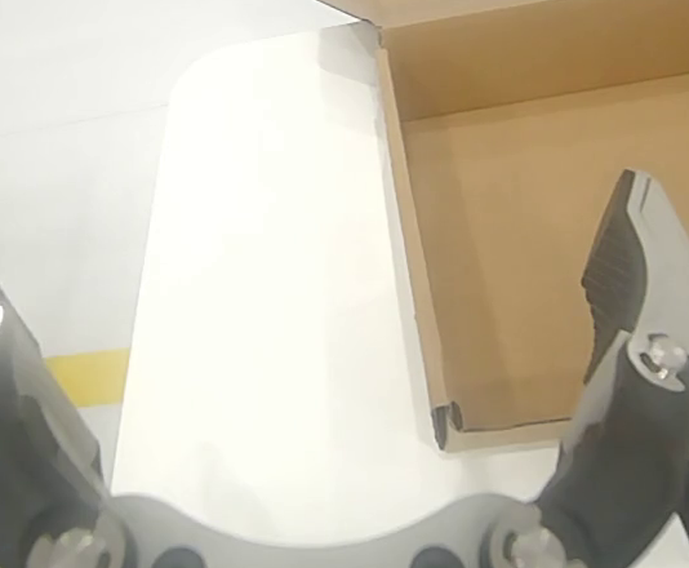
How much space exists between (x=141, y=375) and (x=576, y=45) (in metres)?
0.325

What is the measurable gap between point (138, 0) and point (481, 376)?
176.9cm

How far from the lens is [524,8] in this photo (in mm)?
349

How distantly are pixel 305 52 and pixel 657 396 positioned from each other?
17.06 inches

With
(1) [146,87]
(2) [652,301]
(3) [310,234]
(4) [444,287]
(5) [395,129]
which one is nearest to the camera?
(2) [652,301]

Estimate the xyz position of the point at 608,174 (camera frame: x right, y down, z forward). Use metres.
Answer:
(0.155, -0.063, 0.361)

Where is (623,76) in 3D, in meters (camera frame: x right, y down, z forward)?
(0.180, -0.131, 0.383)

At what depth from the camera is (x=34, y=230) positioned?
4.510ft

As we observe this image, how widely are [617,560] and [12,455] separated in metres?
0.066

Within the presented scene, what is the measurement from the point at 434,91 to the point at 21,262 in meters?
1.226

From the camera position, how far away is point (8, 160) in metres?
1.487

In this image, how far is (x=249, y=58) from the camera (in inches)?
18.47

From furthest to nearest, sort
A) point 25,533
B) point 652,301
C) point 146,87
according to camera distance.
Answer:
point 146,87, point 652,301, point 25,533

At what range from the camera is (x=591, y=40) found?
0.364m

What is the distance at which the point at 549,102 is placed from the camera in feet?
1.282

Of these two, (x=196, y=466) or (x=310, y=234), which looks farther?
(x=310, y=234)

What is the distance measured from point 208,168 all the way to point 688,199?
0.977 feet

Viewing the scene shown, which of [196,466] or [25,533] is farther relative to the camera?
[196,466]

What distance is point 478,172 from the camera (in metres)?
0.377

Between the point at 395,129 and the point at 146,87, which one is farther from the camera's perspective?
the point at 146,87

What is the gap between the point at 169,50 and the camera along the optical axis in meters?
1.566

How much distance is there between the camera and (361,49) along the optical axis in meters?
0.454

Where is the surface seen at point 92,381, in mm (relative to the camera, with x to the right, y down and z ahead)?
(-471, 181, 1188)
